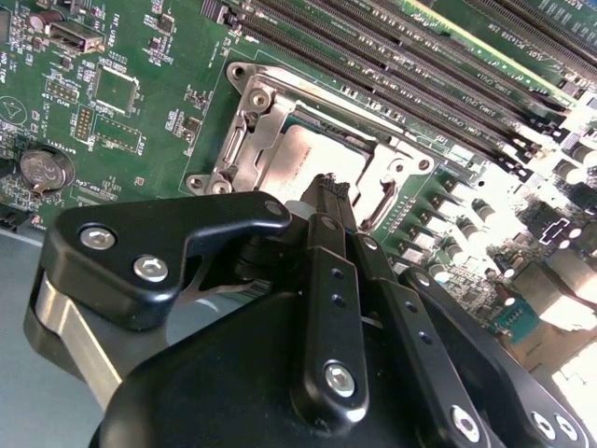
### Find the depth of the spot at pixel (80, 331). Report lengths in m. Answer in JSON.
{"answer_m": 0.07}

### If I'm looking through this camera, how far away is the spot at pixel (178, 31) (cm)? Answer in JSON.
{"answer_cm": 15}

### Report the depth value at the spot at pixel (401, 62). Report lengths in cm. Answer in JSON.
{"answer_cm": 15}

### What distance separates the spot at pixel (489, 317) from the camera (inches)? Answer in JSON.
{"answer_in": 9}

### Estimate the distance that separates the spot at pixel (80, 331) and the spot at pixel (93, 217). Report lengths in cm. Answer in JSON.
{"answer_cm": 2}

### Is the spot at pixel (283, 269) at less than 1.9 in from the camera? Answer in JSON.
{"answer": false}

